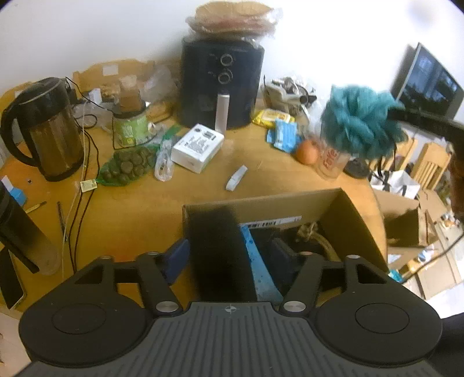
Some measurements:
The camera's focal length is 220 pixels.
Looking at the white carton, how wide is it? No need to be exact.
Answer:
9 centimetres
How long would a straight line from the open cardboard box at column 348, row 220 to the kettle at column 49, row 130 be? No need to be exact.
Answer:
67 centimetres
